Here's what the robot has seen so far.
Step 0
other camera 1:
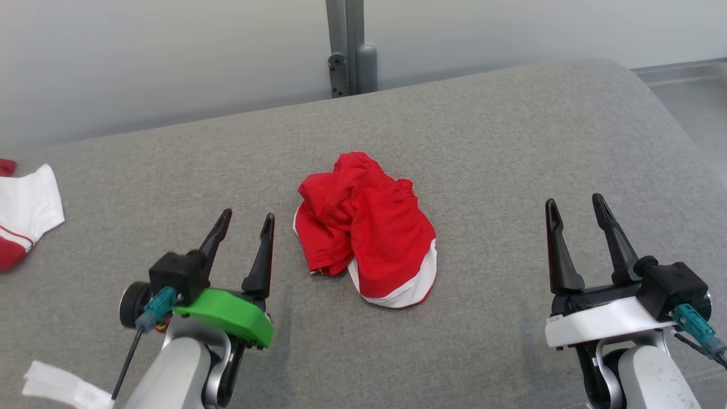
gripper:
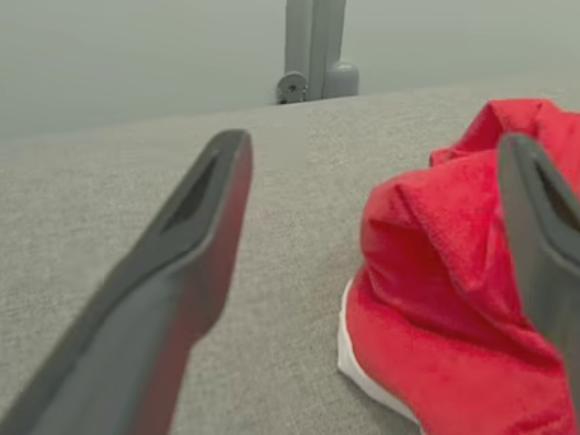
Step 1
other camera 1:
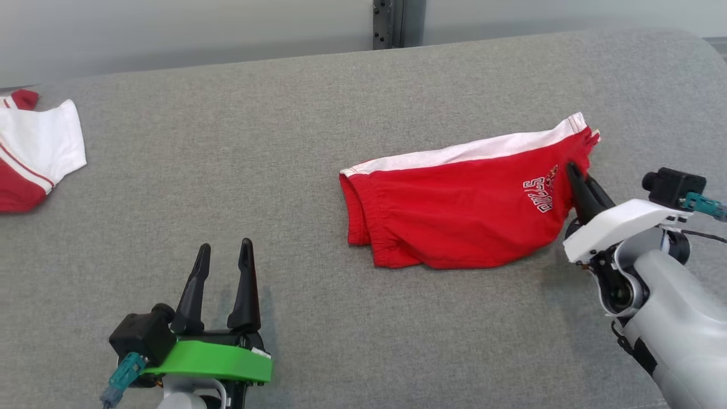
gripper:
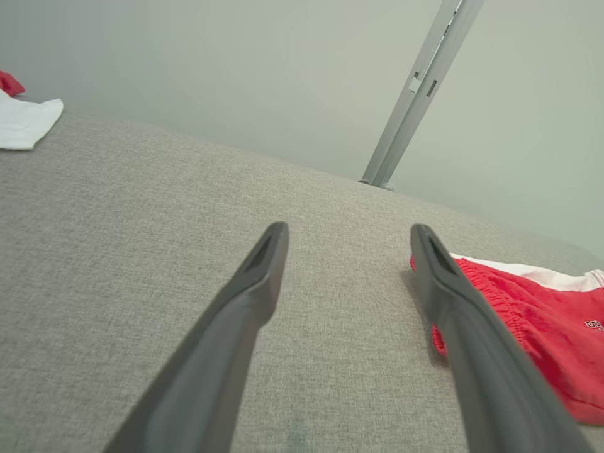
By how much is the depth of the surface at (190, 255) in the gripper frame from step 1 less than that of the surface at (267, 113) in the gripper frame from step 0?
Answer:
0.184 m
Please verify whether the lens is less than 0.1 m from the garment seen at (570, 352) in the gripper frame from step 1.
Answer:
no
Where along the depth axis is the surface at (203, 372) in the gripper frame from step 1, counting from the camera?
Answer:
about 0.062 m
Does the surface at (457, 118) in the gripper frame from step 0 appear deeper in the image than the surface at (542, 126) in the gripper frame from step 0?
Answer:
yes
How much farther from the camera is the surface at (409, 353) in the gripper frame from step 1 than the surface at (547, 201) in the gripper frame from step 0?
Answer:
0.121 m
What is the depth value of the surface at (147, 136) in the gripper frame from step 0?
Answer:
about 0.379 m
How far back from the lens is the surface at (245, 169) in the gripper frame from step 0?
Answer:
about 0.102 m
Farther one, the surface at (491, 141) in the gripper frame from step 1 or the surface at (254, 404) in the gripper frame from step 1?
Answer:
the surface at (491, 141) in the gripper frame from step 1
